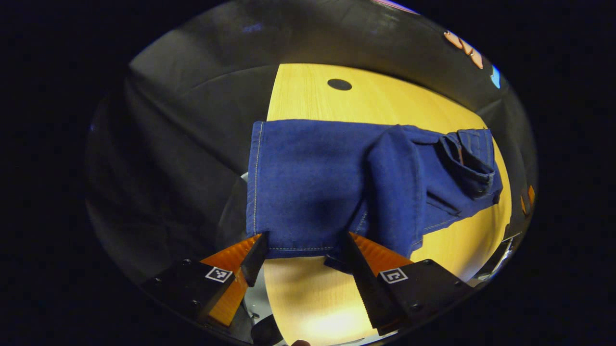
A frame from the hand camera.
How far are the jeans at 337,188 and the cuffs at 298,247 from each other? ~85 mm
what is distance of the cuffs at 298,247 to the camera ~143 mm
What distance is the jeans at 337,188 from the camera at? ~170 mm
